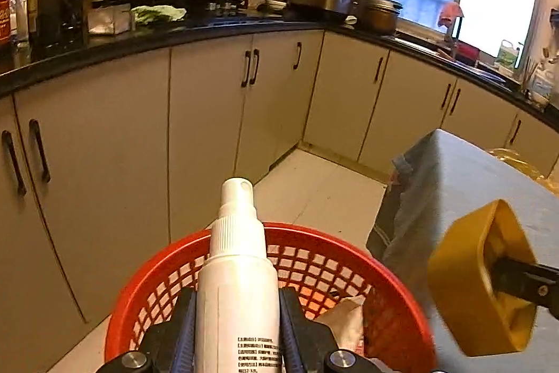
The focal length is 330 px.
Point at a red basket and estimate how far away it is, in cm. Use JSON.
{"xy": [156, 311], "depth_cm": 22.2}
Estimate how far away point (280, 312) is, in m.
0.106
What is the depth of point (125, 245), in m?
0.859
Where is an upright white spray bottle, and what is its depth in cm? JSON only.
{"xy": [239, 327], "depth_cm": 9.7}
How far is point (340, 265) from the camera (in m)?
0.252
